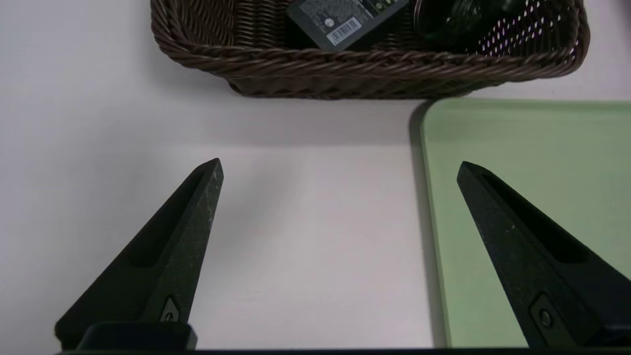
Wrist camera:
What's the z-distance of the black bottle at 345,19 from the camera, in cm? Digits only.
27.1
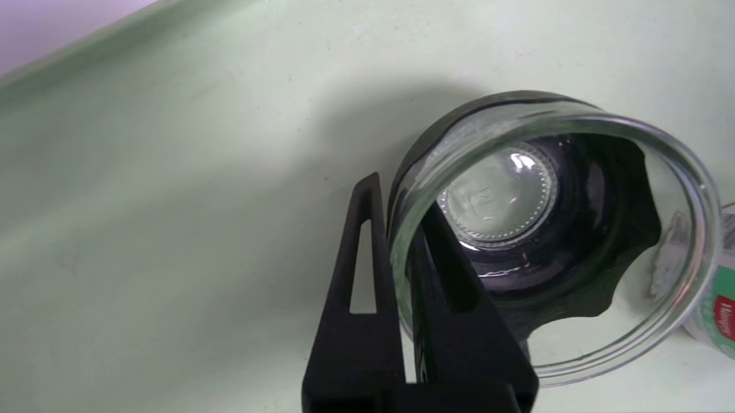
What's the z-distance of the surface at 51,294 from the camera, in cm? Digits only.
13.7
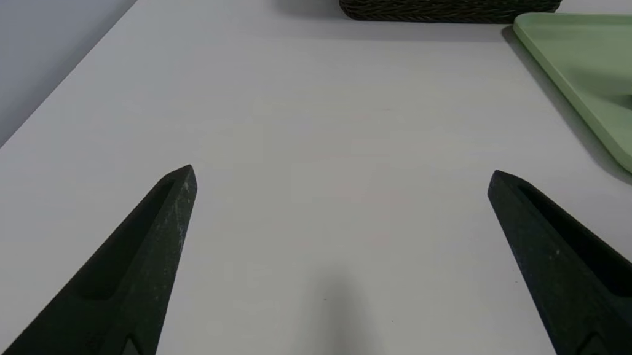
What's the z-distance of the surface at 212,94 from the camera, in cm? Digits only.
33.2
